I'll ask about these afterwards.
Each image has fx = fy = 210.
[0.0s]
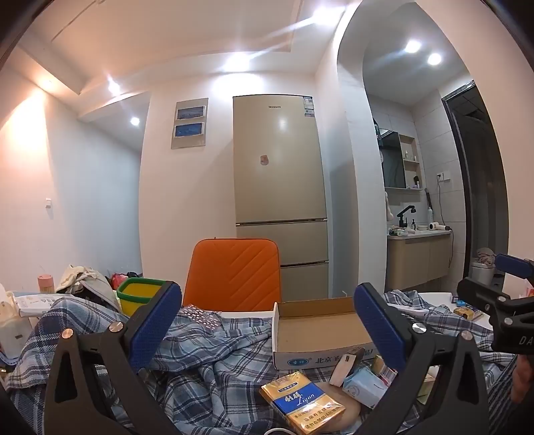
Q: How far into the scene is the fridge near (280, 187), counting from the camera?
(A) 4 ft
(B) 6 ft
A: (A)
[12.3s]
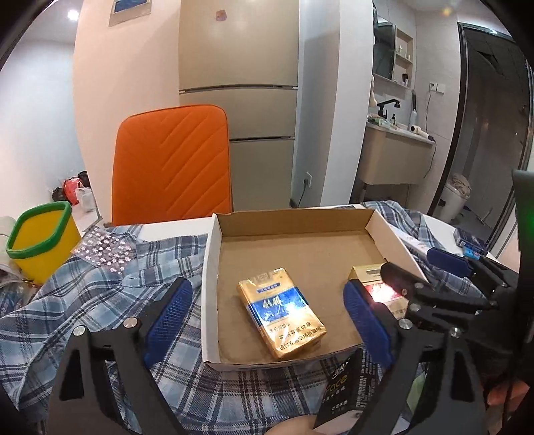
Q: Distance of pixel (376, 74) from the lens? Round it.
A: 4 ft
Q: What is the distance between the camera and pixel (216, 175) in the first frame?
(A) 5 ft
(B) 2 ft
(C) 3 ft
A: (A)
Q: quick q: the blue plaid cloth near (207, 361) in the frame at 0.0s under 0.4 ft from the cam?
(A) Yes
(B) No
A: (B)
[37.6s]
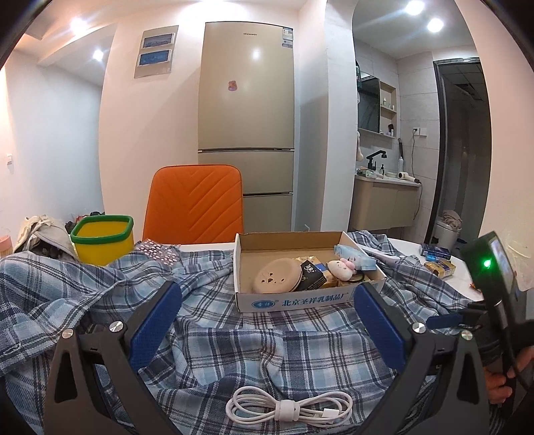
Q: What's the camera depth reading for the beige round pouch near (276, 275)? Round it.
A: 1 ft
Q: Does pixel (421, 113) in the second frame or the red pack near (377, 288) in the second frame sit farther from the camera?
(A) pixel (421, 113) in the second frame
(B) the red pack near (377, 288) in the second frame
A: (A)
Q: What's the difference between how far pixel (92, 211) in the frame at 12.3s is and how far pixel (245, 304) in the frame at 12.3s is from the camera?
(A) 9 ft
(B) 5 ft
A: (B)
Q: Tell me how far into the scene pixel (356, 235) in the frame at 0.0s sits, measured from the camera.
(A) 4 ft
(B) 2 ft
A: (A)
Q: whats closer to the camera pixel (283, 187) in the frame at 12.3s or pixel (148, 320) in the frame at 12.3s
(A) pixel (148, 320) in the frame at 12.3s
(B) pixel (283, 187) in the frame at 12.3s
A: (A)
